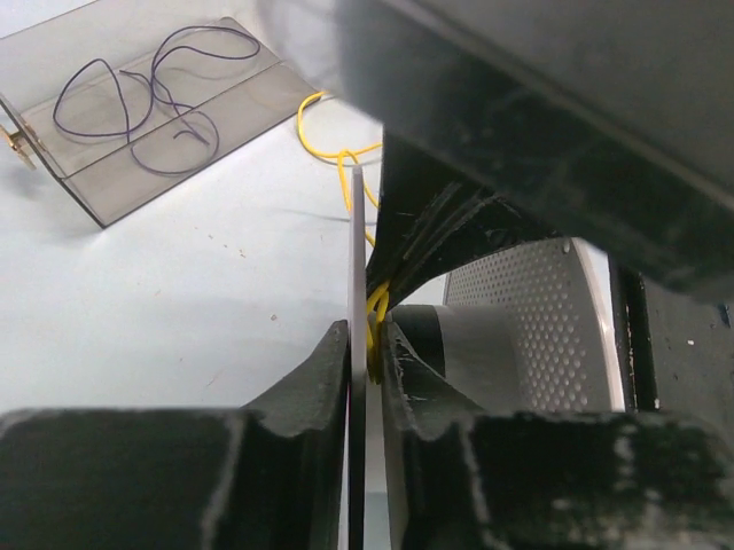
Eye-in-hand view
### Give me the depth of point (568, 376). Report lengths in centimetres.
12

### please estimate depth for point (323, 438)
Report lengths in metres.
0.07

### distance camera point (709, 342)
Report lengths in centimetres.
33

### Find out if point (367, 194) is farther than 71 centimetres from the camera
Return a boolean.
False

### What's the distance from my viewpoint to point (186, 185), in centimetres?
37

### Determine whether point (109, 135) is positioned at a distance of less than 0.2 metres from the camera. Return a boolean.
False

